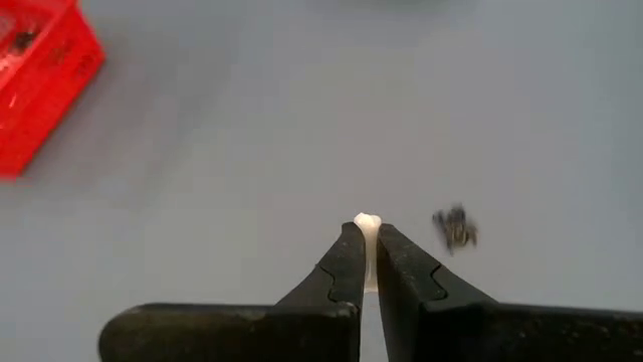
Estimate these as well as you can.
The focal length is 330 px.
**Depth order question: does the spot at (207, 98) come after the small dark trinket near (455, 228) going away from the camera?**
yes

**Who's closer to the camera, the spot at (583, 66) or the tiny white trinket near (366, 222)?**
the tiny white trinket near (366, 222)

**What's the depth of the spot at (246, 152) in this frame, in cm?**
24.8 cm

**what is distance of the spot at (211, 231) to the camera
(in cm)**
22.9 cm

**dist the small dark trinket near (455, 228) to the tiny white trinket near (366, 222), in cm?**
14.4 cm

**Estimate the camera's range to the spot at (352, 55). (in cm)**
27.3 cm

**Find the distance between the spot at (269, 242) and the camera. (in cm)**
22.6 cm

